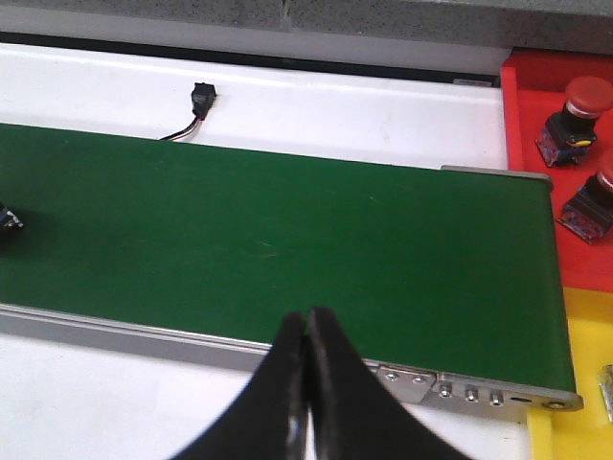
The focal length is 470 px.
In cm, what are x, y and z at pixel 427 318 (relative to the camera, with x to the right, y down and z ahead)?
(7.5, 6.1, 28.7)

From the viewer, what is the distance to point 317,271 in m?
0.307

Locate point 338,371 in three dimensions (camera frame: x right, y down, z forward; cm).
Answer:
(0.6, 2.7, 8.3)

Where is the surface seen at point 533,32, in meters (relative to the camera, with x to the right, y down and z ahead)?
(0.202, -0.165, 0.420)

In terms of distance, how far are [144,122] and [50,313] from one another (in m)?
0.239

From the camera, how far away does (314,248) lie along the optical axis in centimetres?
31.6

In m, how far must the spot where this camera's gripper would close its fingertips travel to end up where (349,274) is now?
0.191

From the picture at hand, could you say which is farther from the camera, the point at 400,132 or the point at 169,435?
the point at 400,132

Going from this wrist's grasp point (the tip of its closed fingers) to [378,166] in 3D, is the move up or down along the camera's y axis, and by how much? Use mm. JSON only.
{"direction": "up", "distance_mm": 71}

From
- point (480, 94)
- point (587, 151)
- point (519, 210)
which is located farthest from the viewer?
point (480, 94)

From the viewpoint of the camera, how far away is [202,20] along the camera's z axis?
0.477m

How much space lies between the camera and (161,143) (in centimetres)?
37.1

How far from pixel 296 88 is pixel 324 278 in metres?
0.262

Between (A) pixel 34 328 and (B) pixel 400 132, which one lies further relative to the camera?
(B) pixel 400 132

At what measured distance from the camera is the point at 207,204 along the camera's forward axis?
0.339 metres

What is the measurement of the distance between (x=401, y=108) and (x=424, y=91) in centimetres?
3.4

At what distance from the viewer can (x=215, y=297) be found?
11.82 inches

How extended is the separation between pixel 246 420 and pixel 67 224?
12.17 inches

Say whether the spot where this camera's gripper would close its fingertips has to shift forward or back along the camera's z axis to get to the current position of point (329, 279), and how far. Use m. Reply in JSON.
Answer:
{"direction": "forward", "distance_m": 0.187}

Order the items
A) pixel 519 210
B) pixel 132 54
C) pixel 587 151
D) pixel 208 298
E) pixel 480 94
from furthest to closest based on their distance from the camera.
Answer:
pixel 132 54 → pixel 480 94 → pixel 587 151 → pixel 519 210 → pixel 208 298

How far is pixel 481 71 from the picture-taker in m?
0.485

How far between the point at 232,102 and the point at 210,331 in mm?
278

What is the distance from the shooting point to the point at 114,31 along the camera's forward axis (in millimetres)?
526

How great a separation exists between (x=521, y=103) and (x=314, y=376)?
461 mm

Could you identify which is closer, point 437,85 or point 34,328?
point 34,328

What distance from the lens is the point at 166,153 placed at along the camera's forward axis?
1.200 ft

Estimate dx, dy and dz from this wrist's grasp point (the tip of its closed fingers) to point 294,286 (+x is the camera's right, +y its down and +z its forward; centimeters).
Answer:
(-0.9, 1.1, 18.6)
